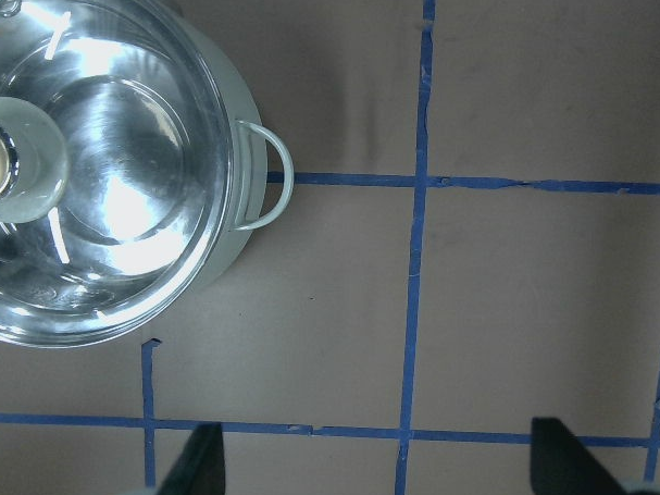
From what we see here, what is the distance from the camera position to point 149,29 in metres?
0.315

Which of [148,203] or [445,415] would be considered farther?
[445,415]

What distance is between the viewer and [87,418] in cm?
48.6

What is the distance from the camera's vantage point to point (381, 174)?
43.9cm

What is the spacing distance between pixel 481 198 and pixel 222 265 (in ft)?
0.750

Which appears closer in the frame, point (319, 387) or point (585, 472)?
point (585, 472)

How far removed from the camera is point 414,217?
1.455 ft

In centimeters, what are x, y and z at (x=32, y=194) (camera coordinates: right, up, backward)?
(-16.2, 2.9, -27.6)

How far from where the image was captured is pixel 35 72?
369 millimetres

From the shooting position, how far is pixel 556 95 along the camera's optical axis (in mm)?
423

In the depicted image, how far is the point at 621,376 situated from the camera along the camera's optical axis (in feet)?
1.503

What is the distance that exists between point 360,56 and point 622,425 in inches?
16.36

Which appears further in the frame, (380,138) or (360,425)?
(360,425)

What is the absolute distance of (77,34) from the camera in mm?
347

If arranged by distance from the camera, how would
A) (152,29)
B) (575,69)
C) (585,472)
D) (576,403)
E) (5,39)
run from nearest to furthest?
1. (585,472)
2. (152,29)
3. (5,39)
4. (575,69)
5. (576,403)

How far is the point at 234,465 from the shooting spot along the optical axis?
48.7 centimetres

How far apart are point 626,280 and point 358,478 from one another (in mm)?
310

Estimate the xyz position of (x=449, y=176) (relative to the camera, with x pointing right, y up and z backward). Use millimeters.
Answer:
(105, 62, -437)

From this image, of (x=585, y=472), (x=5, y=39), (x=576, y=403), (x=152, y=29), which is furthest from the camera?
(x=576, y=403)

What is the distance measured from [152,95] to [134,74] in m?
0.019

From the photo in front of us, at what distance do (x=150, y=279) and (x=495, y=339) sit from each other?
0.303m

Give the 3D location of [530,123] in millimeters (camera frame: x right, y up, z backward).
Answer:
(172, 106, -427)

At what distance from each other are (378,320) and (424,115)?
0.186 meters
